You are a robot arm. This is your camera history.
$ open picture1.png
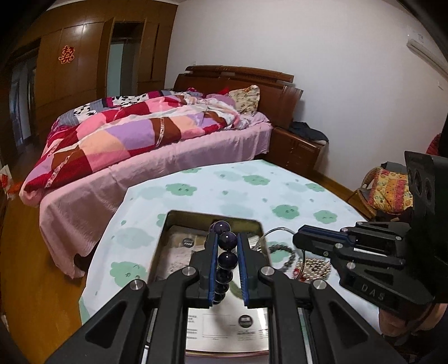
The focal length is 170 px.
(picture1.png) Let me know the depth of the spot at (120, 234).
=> About 0.241 m
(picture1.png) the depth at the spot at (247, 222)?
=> About 0.268 m
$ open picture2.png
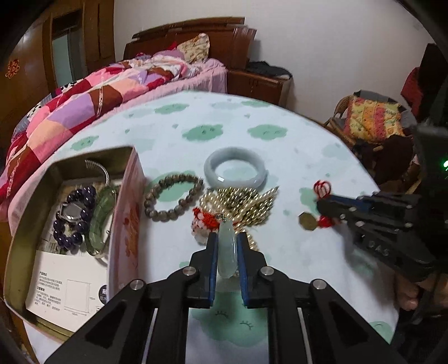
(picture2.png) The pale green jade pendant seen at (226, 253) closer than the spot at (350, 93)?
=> Yes
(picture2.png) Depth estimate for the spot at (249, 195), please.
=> About 0.170 m
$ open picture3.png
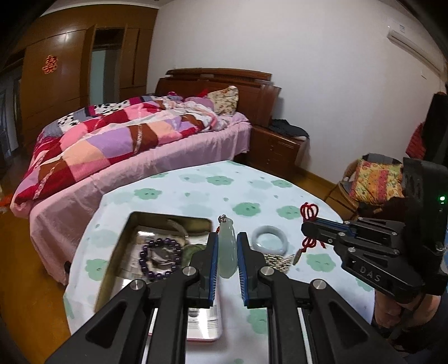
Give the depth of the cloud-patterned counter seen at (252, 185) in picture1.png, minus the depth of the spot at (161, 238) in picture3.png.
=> 0.146 m
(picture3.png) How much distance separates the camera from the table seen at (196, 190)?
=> About 0.415 m
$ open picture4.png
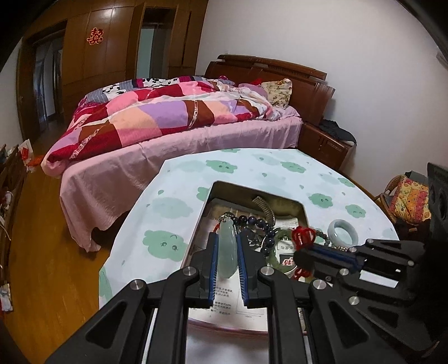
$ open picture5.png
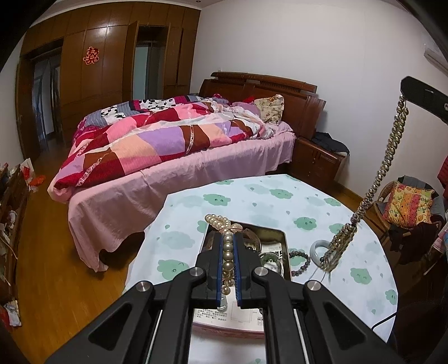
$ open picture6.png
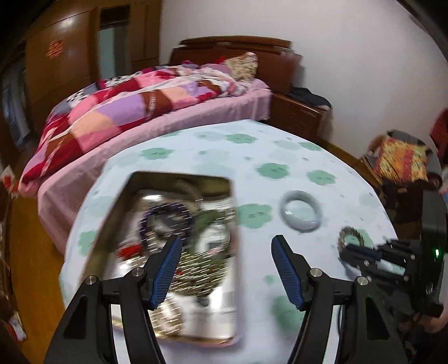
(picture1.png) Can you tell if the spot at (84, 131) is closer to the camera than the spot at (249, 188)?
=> No
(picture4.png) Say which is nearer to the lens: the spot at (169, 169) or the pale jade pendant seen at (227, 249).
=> The pale jade pendant seen at (227, 249)
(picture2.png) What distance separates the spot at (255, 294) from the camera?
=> About 0.067 m
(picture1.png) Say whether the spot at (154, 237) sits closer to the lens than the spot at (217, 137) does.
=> Yes
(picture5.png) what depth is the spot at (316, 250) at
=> About 0.336 m
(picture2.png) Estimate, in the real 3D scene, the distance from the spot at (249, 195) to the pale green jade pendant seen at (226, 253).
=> About 0.071 m
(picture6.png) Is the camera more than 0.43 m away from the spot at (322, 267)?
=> No
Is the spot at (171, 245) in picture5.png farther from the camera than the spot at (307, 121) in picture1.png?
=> No
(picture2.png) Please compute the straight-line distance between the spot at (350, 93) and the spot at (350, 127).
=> About 0.852 m
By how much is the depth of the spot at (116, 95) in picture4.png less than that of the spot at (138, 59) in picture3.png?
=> 1.208 m
